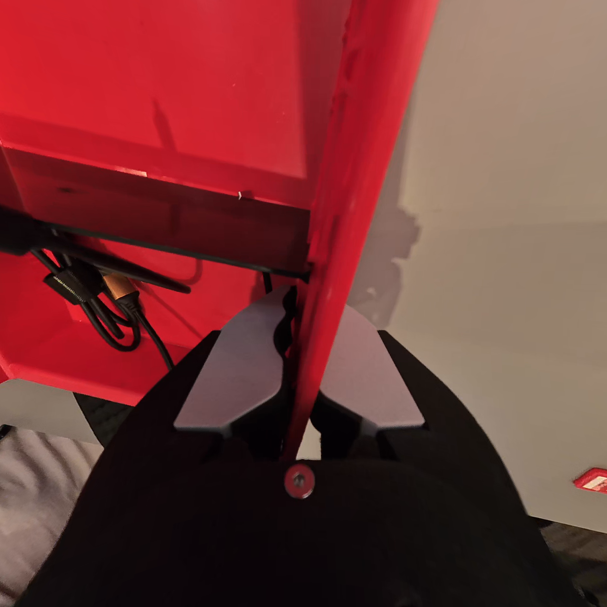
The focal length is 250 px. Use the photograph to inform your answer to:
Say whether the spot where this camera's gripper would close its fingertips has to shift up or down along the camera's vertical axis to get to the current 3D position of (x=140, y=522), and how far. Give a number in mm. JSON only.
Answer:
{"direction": "down", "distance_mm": 45}

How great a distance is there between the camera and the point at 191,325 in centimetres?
19.6

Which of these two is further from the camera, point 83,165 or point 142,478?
point 83,165

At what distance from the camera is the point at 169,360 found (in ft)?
0.593

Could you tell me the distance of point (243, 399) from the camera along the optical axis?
0.232ft

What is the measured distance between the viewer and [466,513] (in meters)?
0.046

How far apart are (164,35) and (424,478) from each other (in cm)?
18.1

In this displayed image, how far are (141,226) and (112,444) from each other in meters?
0.075

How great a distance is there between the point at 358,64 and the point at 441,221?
9.9 centimetres

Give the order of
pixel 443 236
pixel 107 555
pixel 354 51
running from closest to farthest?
pixel 107 555 → pixel 354 51 → pixel 443 236

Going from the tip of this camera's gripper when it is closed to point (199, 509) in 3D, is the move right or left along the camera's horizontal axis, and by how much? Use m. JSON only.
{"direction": "left", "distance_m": 0.018}

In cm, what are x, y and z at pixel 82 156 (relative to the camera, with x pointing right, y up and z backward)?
(-12.3, 8.1, -14.1)

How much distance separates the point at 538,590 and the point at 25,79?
24.7 cm

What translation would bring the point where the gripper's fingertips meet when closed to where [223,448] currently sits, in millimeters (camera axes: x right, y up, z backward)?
(-17, -40, 86)

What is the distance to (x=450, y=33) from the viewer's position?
10.1cm

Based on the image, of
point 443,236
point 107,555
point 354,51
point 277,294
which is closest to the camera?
point 107,555

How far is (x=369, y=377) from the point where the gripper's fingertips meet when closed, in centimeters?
7.7

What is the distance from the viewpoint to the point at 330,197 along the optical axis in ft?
0.256

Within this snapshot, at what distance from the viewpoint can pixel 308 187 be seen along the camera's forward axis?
13.3 cm

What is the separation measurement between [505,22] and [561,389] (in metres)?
0.217

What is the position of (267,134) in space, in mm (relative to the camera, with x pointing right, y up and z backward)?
(-18, 82, -124)

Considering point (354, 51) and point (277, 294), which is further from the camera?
point (277, 294)

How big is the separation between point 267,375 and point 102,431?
1.032ft

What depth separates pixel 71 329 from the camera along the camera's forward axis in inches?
7.95

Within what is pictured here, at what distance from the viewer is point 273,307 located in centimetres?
10.9

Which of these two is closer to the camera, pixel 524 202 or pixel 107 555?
pixel 107 555

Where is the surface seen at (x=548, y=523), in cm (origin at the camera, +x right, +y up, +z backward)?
(145.7, -130.9, -151.6)
